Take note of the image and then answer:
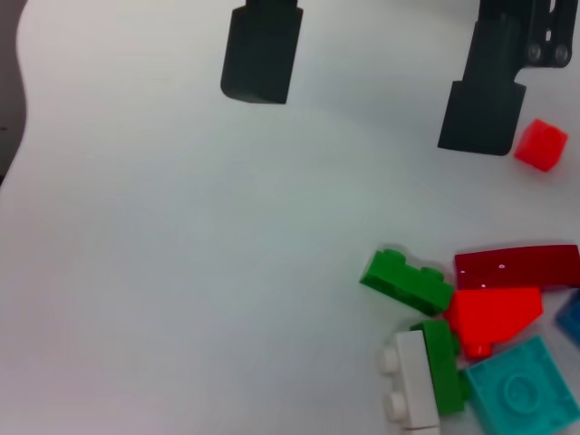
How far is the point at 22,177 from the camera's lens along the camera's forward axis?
0.213m

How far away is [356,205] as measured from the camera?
222mm

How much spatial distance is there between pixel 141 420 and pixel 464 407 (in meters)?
0.109

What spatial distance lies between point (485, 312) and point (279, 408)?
81 millimetres

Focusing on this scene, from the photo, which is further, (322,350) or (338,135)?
(338,135)

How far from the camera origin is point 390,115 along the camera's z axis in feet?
0.781

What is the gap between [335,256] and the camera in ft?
0.702

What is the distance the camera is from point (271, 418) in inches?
7.54

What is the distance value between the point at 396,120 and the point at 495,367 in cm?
10.7

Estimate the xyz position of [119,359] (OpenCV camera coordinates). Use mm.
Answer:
(-62, 48, 193)

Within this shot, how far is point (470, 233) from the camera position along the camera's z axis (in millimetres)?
223

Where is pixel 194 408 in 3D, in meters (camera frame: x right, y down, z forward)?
(-0.035, 0.064, 0.190)

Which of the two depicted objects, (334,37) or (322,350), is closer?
(322,350)

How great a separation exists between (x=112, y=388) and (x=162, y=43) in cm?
14.4

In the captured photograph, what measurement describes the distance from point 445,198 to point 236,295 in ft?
0.309

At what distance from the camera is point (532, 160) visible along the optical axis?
0.228 metres

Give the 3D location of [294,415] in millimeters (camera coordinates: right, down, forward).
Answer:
(0, 68, 192)

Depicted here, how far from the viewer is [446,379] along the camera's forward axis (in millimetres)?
191

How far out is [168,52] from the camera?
0.783 feet

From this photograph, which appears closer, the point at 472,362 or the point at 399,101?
the point at 472,362

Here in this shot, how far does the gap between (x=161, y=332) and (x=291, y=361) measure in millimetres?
48
